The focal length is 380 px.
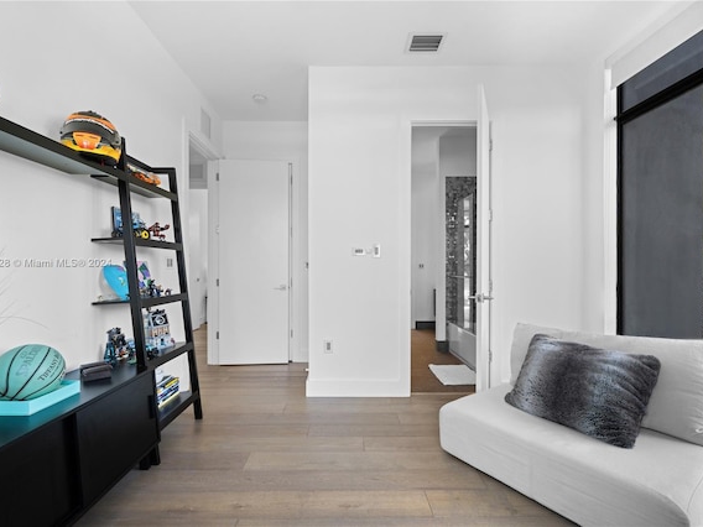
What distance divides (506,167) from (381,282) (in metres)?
1.43

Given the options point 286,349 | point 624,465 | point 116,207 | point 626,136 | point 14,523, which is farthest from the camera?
point 286,349

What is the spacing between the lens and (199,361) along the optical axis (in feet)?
14.2

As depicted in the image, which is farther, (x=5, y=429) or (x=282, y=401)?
(x=282, y=401)

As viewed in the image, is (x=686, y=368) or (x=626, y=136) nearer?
(x=686, y=368)

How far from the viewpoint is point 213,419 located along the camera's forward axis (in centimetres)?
269

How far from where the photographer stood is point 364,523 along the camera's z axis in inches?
62.9

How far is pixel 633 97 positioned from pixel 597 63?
0.43 meters

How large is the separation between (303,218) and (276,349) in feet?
4.88

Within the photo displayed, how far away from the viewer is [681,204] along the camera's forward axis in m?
2.49

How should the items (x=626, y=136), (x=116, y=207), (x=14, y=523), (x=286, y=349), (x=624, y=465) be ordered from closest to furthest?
(x=14, y=523) → (x=624, y=465) → (x=116, y=207) → (x=626, y=136) → (x=286, y=349)

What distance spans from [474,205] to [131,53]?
3.63 meters

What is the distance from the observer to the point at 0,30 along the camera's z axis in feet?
5.03

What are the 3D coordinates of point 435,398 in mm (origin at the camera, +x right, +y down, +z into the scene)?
(674, 1097, 3120)

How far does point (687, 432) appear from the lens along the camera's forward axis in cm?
162

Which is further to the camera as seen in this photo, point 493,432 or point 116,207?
point 116,207

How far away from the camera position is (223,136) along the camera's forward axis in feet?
14.2

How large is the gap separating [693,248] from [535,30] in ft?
5.86

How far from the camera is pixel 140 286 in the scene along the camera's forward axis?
7.43 ft

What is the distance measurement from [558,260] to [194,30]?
3.30m

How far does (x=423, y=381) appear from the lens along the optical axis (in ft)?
11.8

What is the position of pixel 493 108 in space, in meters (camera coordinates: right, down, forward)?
(1.19, -1.31, 3.26)

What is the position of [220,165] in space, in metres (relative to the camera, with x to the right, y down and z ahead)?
(-1.43, -1.07, 4.19)
